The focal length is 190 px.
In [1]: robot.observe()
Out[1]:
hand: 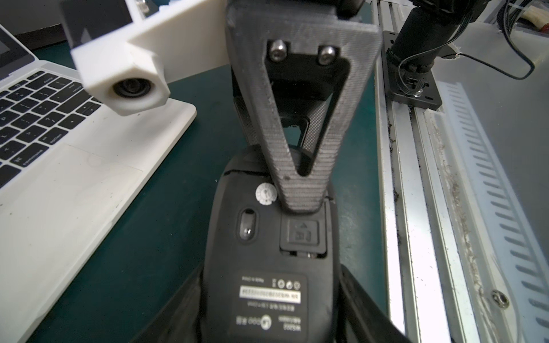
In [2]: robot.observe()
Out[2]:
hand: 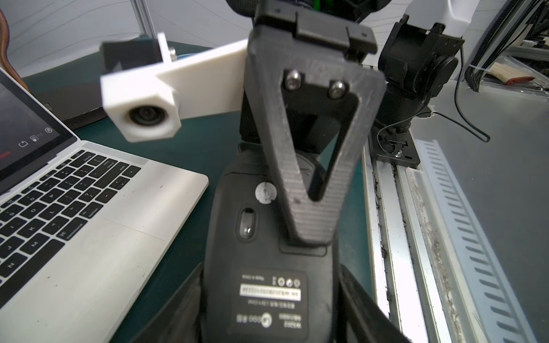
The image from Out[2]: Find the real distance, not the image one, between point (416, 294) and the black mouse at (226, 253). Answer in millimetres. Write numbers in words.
two hundred four millimetres

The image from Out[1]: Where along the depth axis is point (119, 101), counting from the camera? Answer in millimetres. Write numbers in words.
eighty-eight millimetres

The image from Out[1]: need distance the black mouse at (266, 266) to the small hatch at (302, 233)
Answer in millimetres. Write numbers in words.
eighteen millimetres

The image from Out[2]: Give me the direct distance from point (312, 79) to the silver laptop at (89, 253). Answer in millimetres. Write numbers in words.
two hundred thirty-eight millimetres

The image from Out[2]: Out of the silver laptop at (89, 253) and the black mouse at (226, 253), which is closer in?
the black mouse

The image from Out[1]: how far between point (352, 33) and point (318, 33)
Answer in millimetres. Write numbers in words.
twelve millimetres

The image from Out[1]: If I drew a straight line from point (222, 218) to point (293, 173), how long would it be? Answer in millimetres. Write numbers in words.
thirty-five millimetres

